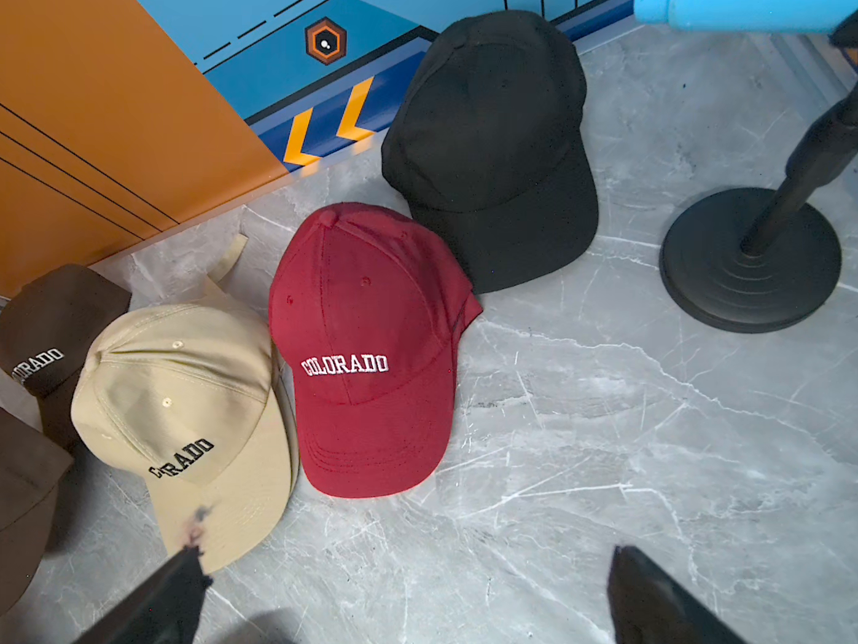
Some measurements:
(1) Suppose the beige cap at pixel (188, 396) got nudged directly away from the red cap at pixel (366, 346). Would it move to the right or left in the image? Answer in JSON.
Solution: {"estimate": "left"}
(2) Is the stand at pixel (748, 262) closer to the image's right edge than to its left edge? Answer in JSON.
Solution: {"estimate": "yes"}
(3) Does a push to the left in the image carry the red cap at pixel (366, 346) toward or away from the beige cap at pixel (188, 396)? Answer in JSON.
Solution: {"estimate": "toward"}
